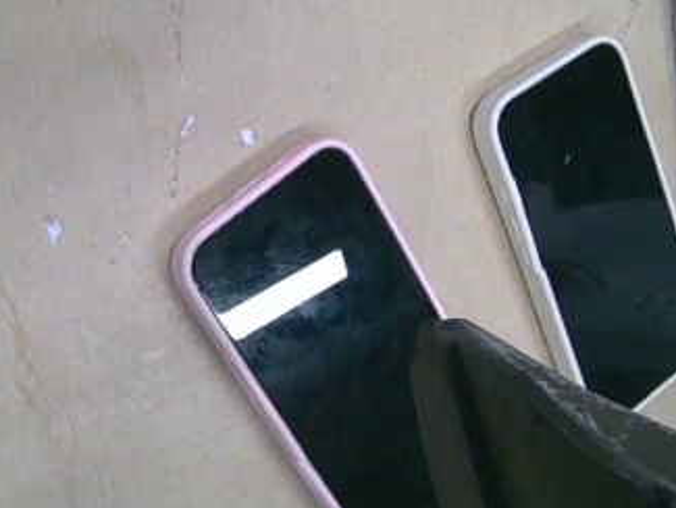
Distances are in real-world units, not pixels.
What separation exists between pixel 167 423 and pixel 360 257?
8.5 centimetres

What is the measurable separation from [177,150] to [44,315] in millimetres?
66

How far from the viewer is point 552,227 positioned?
35.5 centimetres

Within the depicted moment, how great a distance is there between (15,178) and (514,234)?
7.43 inches

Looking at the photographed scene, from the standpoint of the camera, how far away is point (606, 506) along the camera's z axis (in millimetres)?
93

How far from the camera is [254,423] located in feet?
1.016

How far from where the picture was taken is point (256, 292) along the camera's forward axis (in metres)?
0.289

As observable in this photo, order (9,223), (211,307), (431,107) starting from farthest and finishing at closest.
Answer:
(431,107) > (211,307) > (9,223)

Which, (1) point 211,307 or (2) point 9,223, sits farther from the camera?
(1) point 211,307

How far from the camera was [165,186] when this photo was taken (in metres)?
0.279

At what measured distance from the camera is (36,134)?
0.835ft

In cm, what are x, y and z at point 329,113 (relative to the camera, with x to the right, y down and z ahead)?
(-0.4, -4.9, 30.8)

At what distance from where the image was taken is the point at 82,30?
0.258 m

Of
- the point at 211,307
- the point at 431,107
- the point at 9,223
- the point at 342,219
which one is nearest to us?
the point at 9,223

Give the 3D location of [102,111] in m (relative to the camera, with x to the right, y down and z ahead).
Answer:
(-0.072, -0.043, 0.265)

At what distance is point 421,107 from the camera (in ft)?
1.080

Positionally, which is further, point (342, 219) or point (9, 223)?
point (342, 219)

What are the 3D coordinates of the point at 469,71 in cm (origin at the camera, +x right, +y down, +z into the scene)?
(4.7, -6.8, 33.9)

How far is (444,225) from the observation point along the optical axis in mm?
342

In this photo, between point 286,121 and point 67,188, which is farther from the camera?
point 286,121

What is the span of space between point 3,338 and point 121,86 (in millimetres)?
84

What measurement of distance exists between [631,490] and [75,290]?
0.210 m

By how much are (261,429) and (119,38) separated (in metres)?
0.140
